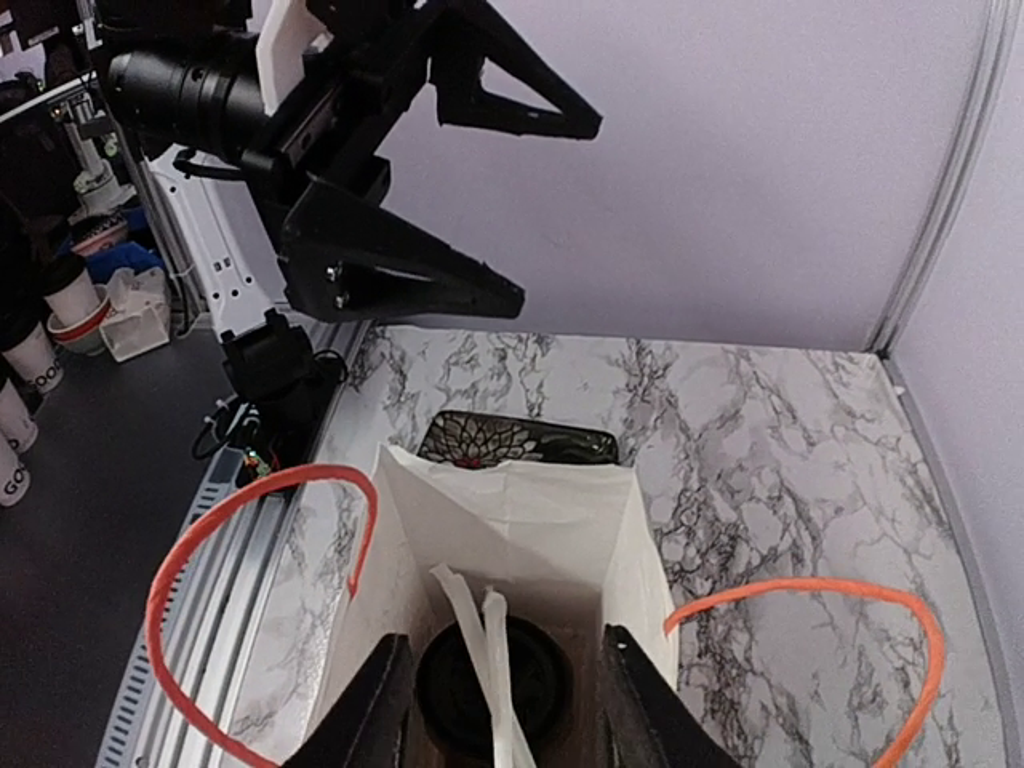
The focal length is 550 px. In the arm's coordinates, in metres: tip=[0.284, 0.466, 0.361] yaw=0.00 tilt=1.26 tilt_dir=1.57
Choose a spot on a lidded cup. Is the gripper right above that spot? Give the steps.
Lidded cup: at (536, 696)
Spot straight below the gripper: below the picture
Offset right in the picture ≈ 0.016 m
Offset up in the picture ≈ 0.042 m
Picture right, in the arm's axes = (cos(yaw), sin(yaw)) = (cos(0.00), sin(0.00)) = (1.000, 0.000)
Picture up, in the arm's axes = (-sin(yaw), cos(yaw)) = (0.000, 1.000)
Move = offset right × picture right + offset up × picture up = 0.016 × (1.000, 0.000) + 0.042 × (0.000, 1.000) = (0.016, 0.042) m
Target = tip + move = (0.284, 0.466) + (0.016, 0.042) = (0.300, 0.508) m
Distance to move = √(0.016² + 0.042²) = 0.045 m
Lined up (within 0.02 m)? 0.045 ≥ 0.02, so no
